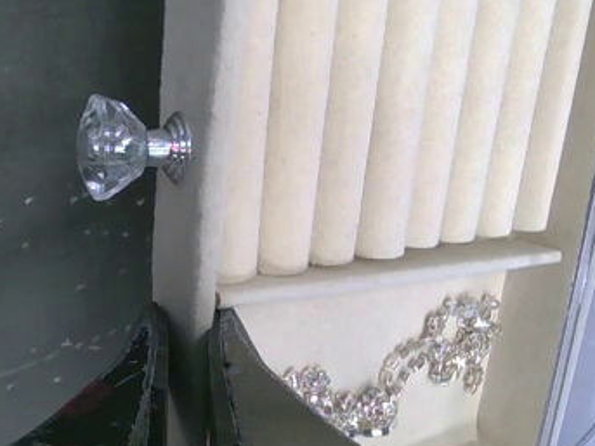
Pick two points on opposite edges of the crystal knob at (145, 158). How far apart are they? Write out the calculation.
True size ~ 2.2 cm
Endpoints: (76, 143), (186, 168)
Size in pixels = sqrt((186 - 76)**2 + (168 - 143)**2) = 113 px
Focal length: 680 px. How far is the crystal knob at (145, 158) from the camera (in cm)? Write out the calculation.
Distance from the camera = focal length * true size / size in pixels = 680 * 2.2 / 113 = 13.2 cm
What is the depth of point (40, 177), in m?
0.181
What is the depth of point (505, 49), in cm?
19.0
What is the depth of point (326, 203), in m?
0.190
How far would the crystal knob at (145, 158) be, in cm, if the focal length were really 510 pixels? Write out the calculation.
Distance from the camera = focal length * true size / size in pixels = 510 * 2.2 / 113 = 9.9 cm
